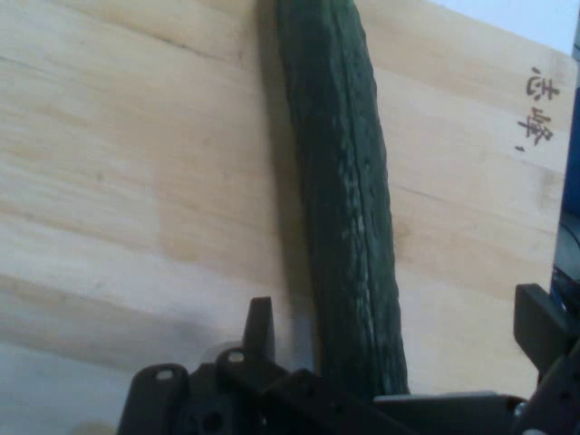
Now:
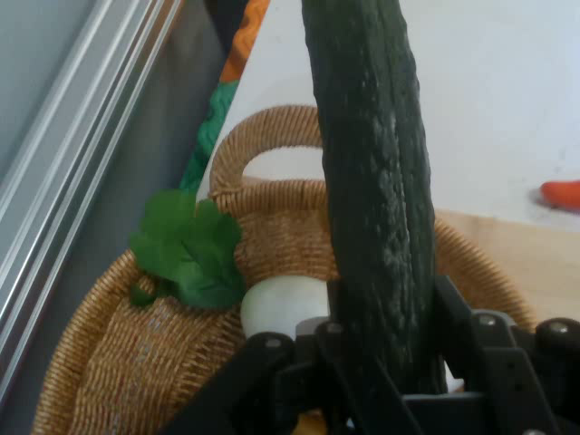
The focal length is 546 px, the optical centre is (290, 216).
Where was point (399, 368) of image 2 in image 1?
moved
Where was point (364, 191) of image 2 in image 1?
moved
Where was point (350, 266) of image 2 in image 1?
moved
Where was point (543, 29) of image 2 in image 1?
out of view
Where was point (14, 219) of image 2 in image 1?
out of view
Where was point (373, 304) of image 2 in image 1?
moved
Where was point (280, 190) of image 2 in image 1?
out of view
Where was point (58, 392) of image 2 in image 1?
out of view
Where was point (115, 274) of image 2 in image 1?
out of view
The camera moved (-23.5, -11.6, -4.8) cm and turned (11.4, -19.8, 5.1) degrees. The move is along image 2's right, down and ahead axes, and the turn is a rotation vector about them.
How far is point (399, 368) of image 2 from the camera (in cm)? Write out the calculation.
Same point in image 1: it moved, so can't triangulate
Depth by eye ≈ 14.8 cm
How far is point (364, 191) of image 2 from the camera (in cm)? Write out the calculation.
Same point in image 1: it moved, so can't triangulate
Depth by eye ≈ 14.6 cm
